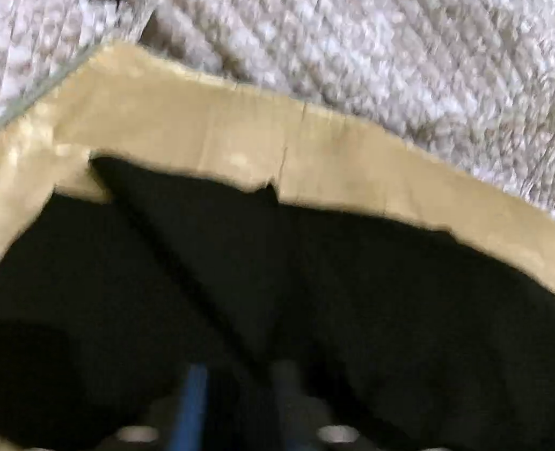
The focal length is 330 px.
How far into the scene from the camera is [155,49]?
16.80 inches

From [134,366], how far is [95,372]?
19 mm

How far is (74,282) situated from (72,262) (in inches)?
0.57

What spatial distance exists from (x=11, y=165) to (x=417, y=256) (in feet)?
1.074

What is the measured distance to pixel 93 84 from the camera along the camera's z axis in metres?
0.297

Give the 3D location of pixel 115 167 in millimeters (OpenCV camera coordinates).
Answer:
(-115, -46, 216)

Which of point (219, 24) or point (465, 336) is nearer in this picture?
point (465, 336)

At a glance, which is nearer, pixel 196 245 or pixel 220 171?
pixel 196 245

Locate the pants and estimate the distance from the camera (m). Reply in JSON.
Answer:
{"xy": [401, 302], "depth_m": 0.205}

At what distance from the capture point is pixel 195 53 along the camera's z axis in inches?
17.24

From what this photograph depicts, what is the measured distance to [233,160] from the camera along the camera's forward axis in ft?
0.959

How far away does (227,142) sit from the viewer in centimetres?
30.9

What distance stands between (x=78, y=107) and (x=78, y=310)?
0.226 m

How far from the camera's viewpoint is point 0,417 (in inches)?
3.36

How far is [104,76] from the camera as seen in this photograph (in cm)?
31.6

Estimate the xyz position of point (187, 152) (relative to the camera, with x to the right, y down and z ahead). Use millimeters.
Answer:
(-76, -65, 276)

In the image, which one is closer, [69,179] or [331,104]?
[69,179]

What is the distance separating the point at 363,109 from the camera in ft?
1.600
